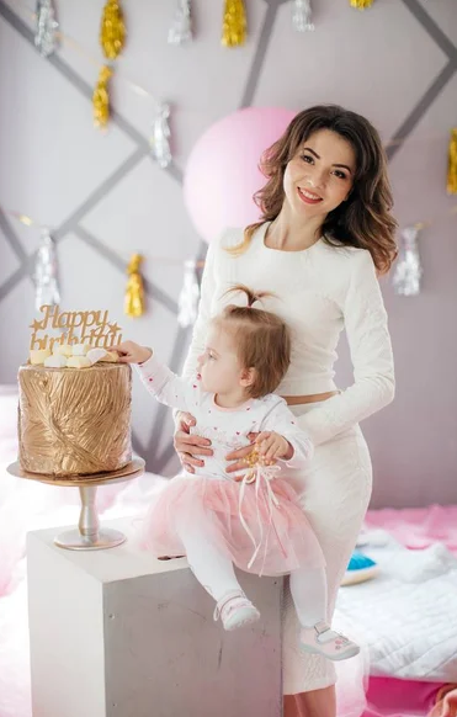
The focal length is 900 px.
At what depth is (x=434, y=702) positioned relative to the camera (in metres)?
2.39

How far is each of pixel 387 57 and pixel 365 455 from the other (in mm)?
2223

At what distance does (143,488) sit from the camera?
10.6 feet

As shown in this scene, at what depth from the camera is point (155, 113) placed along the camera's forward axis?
351 cm

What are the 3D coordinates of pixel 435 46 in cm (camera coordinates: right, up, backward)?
(82, 123, -356)

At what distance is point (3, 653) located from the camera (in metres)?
2.30

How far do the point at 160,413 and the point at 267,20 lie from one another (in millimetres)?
1602

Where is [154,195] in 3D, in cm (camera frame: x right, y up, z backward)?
(-29, 65, -357)

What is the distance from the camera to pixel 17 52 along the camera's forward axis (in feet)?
11.6

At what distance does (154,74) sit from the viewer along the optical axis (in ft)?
11.5

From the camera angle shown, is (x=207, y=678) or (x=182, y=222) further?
(x=182, y=222)

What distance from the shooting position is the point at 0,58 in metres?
3.54

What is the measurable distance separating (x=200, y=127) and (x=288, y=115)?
422mm

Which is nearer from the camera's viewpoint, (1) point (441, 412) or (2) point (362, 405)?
(2) point (362, 405)

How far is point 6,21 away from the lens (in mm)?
3525

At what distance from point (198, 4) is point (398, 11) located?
78cm

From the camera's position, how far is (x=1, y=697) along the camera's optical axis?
2129mm

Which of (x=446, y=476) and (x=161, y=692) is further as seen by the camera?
(x=446, y=476)

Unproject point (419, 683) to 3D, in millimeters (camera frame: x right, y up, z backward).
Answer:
(511, -869, -2417)

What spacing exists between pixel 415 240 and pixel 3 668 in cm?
223

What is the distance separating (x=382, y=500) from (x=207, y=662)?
211 centimetres
